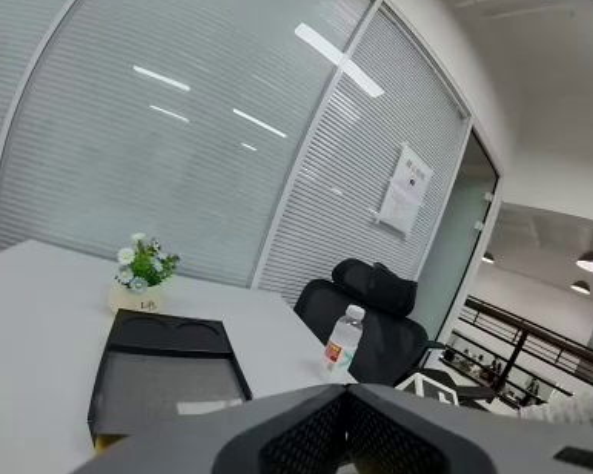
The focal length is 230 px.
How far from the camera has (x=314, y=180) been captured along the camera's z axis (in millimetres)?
1063

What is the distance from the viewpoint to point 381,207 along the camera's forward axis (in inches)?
49.16

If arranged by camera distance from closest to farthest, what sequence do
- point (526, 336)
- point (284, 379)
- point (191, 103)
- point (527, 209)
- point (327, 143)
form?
point (284, 379) < point (191, 103) < point (327, 143) < point (526, 336) < point (527, 209)

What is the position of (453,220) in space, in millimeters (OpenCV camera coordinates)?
(1693, -227, 2160)

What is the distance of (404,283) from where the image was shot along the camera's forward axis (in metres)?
0.780

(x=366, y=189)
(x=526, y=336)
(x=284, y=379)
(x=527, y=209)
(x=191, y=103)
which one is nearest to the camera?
(x=284, y=379)

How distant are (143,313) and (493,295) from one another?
6.220m

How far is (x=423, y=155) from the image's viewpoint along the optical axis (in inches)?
52.03

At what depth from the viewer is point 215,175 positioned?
0.898 metres

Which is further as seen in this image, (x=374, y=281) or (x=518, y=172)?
(x=518, y=172)

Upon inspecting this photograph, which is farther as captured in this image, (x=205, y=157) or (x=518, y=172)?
(x=518, y=172)

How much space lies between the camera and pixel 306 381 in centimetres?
45.8

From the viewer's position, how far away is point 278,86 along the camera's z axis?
35.96 inches

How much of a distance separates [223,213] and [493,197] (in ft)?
8.336

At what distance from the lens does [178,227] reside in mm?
879

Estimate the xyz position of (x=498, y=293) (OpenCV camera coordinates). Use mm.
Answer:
(4664, 1239, 4006)

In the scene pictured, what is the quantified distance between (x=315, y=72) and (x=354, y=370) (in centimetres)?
123.5

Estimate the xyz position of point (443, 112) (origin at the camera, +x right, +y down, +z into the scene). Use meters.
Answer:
(0.975, -0.912, 1.337)

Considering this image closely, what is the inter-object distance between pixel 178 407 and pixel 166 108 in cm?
92.1

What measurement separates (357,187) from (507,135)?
2110mm

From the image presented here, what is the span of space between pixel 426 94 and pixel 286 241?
4.237 feet

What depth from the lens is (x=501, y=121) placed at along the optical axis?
5.382ft

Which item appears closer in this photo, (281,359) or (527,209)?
(281,359)
